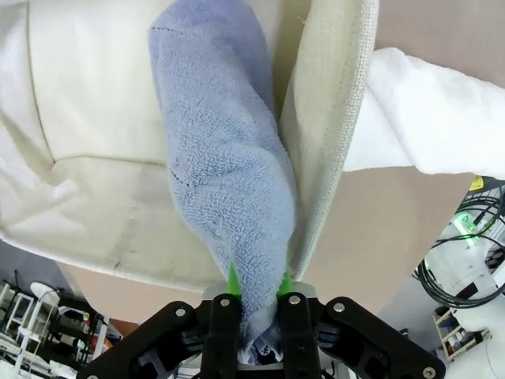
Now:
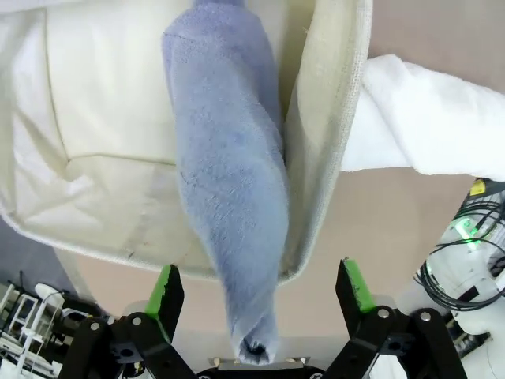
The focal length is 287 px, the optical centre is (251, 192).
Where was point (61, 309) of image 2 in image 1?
[57, 307]
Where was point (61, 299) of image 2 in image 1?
[57, 297]
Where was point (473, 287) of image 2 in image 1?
[472, 284]
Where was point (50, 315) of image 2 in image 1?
[47, 313]
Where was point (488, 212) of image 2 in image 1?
[487, 207]
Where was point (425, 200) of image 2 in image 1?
[425, 197]
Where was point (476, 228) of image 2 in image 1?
[475, 224]
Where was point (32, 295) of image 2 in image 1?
[28, 294]
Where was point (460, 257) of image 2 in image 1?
[458, 253]
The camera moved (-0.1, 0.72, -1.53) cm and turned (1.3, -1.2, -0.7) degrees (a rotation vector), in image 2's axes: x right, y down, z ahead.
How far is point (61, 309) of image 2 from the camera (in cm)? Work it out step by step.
Same point in image 1: (57, 307)
Lens distortion: too large to triangulate
Estimated depth ≈ 210.8 cm
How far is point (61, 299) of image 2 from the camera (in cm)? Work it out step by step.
Same point in image 1: (57, 297)
Lens distortion: too large to triangulate
Estimated depth ≈ 215.1 cm
